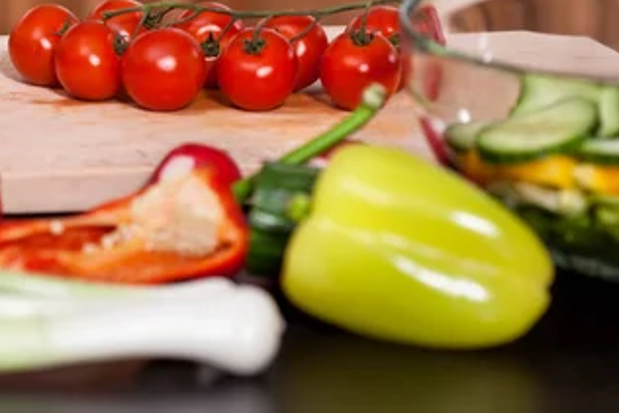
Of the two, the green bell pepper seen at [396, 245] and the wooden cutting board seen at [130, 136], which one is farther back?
The wooden cutting board.
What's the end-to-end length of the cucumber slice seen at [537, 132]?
Around 4.3 cm.
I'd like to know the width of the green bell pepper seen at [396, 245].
Around 6.3 cm.
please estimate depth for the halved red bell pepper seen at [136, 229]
Around 111.1 cm.
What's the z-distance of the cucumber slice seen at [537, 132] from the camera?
Around 108.0 cm.
